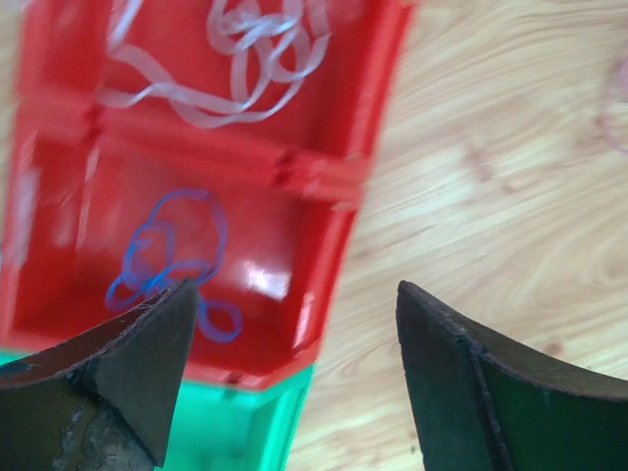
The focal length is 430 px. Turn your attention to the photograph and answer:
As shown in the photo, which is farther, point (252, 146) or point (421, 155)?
point (421, 155)

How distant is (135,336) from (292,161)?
13.1 centimetres

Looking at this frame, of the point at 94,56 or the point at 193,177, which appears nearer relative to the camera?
the point at 94,56

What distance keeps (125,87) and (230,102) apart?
0.207ft

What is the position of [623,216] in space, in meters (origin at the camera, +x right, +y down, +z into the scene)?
(0.234, -0.014, 0.327)

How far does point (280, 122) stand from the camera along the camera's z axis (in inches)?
10.66

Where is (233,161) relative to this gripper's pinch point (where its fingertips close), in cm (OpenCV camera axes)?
(-3.2, -5.4, 5.2)

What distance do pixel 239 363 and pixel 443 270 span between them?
166mm

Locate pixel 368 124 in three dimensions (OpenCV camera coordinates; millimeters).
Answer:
(30, -63, 242)

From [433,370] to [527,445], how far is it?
0.044 meters

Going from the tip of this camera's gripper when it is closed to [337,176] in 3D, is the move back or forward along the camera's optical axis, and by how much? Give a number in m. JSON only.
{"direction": "forward", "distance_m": 0.074}

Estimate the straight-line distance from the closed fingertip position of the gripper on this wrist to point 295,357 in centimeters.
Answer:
12.0

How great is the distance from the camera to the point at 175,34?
25.0cm

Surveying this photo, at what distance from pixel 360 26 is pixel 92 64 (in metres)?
0.156

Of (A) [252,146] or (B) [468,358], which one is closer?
(B) [468,358]

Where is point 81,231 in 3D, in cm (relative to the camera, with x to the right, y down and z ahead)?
(-15.3, -0.3, 27.2)

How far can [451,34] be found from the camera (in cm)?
27.9

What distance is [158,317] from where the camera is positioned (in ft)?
0.347

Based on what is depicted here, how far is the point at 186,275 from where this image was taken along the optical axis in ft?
0.951

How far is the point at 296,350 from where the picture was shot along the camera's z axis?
261 mm

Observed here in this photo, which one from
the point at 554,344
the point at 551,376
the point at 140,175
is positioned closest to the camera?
the point at 551,376

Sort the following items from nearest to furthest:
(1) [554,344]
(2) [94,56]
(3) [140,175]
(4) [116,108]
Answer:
(4) [116,108], (2) [94,56], (3) [140,175], (1) [554,344]

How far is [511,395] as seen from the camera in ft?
0.234

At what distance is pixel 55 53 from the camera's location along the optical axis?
7.41 inches

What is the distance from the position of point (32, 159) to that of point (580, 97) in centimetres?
33.9

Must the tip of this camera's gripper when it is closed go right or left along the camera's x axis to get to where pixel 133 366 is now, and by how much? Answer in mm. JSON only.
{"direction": "left", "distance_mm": 33}

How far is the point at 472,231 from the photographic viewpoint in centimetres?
31.3
